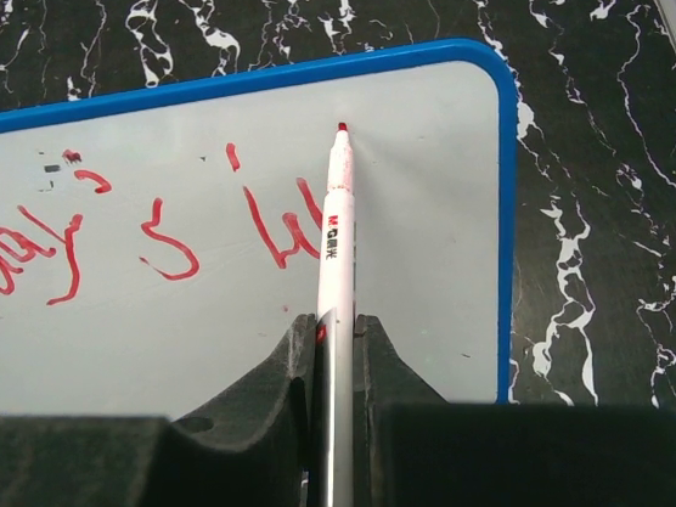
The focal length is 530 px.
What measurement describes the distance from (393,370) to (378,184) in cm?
11.0

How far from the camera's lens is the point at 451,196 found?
0.200 meters

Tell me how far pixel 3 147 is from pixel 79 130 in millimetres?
31

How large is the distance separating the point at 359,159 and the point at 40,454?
0.550 ft

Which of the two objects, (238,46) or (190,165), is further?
(238,46)

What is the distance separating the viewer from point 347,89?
176 millimetres

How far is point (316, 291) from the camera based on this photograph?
0.235m

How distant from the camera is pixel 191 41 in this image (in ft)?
1.390

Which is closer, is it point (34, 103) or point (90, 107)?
point (90, 107)

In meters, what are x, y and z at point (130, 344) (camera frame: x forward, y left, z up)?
(0.263, 0.101, -0.045)

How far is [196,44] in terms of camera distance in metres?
0.422

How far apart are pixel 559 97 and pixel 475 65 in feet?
0.730

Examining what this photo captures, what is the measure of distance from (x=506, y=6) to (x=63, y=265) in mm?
339

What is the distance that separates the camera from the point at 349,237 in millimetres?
150

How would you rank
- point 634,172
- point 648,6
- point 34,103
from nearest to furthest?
point 634,172 → point 648,6 → point 34,103

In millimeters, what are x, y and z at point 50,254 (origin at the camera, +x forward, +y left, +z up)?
(229, 122, -1)

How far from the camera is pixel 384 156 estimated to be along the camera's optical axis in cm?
19.1

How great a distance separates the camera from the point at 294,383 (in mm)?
93

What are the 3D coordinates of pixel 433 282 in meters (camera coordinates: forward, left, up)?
(0.228, -0.042, -0.013)

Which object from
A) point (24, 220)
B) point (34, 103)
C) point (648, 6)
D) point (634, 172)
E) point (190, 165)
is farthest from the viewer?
point (34, 103)

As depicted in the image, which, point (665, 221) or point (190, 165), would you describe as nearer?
point (190, 165)

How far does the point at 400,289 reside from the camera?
0.761 ft

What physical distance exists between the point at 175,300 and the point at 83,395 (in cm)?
9.8
